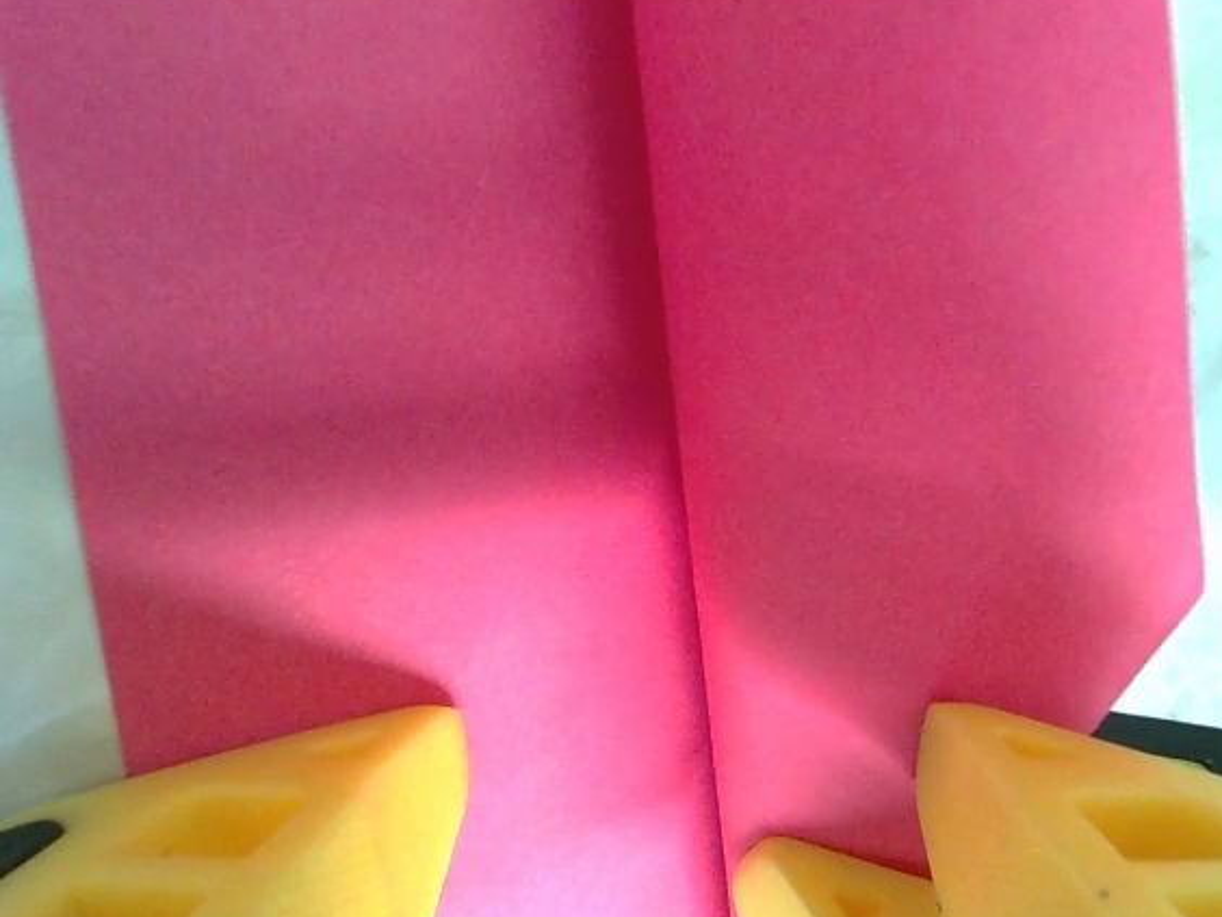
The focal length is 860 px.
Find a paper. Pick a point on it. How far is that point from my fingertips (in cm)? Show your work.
Where the fingertips would meet: pixel (686, 739), depth ≈ 9.4 cm
Paper: pixel (436, 334), depth ≈ 7.3 cm
Forward = object depth - fingertip depth = 7.3 - 9.4 = -2.1 cm
Right of the fingertips ≈ -2.2 cm
Down from the fingertips ≈ -4.2 cm
Distance = √(forward² + right² + down²) = √((-2.1)² + (-2.2)² + (-4.2)²) = 5.2 cm
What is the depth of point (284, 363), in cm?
6.6
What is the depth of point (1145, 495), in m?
0.09
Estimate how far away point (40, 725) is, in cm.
6.6
